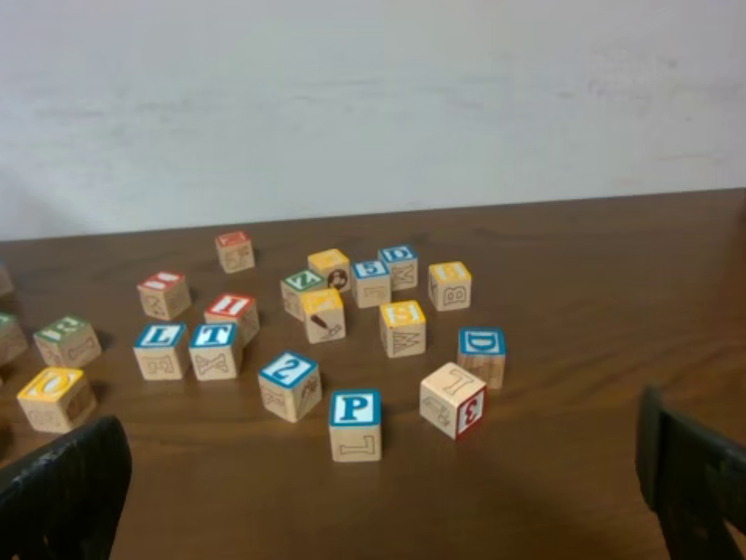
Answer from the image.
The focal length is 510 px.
> In the picture, would the red-faced cube near x=233, y=308 be moved right or left to get to the pale wooden cube near x=451, y=391?
Right
> Is the pale wooden cube near x=451, y=391 less than 3cm wide from edge to edge? Return a boolean.
False
